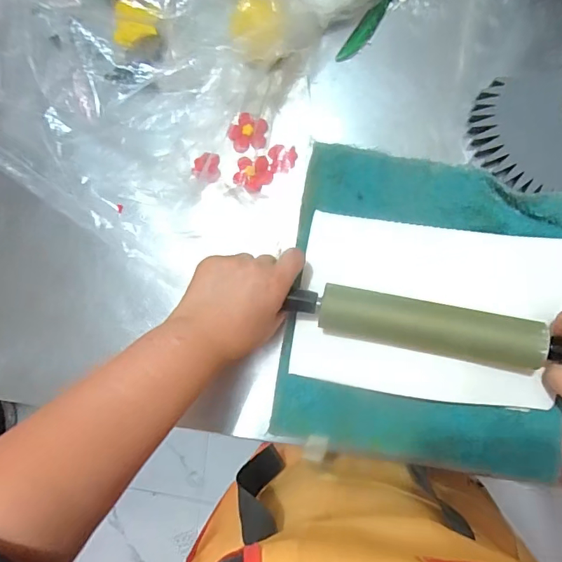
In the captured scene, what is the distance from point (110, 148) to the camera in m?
0.460

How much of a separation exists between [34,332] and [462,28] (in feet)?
1.719

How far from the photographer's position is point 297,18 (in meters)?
0.410

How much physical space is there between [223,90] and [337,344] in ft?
0.866

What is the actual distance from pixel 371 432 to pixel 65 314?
33.1 centimetres

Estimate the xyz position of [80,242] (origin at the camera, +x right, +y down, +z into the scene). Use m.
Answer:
(-0.208, -0.040, 0.473)

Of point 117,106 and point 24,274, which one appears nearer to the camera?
point 117,106

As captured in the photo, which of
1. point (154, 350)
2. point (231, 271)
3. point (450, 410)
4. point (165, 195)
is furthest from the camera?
point (165, 195)

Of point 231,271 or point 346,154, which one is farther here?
point 346,154

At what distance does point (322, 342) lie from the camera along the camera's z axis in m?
0.434

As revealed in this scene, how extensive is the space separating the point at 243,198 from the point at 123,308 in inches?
6.63

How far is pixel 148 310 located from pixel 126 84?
0.213 m

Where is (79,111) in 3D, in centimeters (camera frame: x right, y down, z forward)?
(-18.6, -15.7, 42.1)

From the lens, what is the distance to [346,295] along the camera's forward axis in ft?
1.258

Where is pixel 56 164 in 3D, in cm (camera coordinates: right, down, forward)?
(-22.1, -11.5, 44.9)

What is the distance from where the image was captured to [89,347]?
468 mm

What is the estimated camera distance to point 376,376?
1.455ft

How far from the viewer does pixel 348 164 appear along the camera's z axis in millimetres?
438

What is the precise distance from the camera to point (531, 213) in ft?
1.347

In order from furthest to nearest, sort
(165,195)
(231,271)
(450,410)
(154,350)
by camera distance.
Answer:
(165,195) → (450,410) → (231,271) → (154,350)

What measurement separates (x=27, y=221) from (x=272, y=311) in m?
0.287

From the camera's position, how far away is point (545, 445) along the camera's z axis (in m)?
0.403

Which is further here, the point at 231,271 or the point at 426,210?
the point at 426,210
